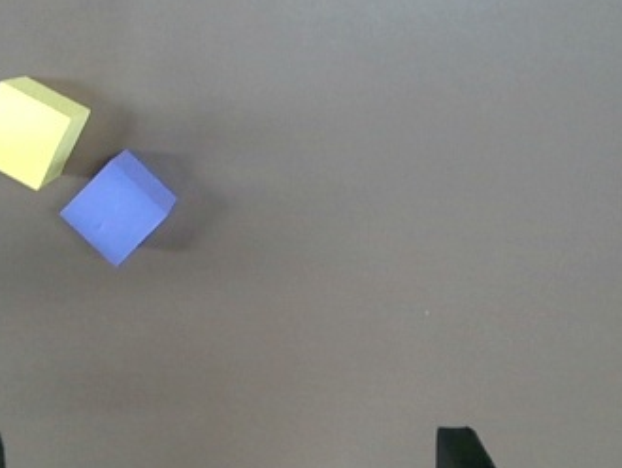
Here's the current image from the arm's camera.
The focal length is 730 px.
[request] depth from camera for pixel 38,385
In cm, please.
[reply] Roughly 65.1 centimetres.
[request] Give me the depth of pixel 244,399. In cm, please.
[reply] That's 66.3 centimetres.
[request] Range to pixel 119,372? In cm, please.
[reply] Roughly 65.1 centimetres.
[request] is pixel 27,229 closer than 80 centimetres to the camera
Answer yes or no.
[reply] yes
